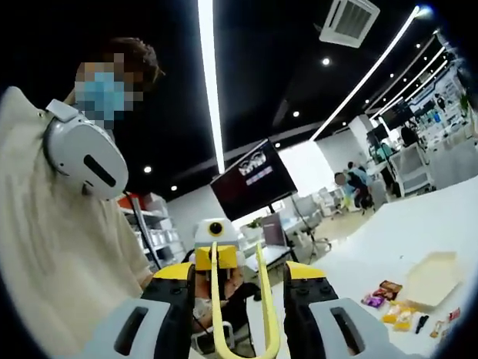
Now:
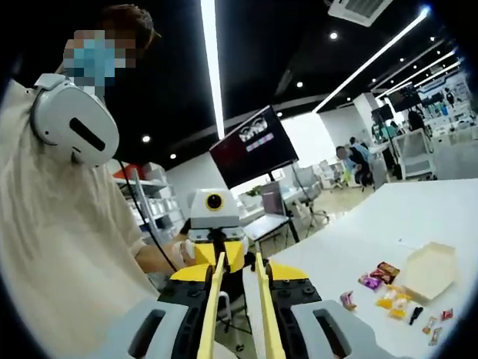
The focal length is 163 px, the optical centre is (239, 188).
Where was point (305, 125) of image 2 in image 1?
[303, 154]
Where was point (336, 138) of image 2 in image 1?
[334, 164]
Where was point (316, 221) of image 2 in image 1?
[318, 249]
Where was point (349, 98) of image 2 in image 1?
[344, 123]
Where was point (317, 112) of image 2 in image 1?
[314, 140]
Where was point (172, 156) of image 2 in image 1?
[173, 188]
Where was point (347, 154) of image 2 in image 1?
[346, 179]
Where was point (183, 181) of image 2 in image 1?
[184, 213]
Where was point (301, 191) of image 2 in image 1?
[301, 221]
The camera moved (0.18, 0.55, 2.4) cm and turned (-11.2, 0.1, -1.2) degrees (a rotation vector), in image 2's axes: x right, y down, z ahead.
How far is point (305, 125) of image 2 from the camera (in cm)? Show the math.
In image 1: (303, 154)
Lens distortion: too large to triangulate
Estimated depth ≈ 497.5 cm
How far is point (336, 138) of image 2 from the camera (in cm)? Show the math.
In image 1: (334, 164)
Lens distortion: too large to triangulate
Estimated depth ≈ 480.3 cm
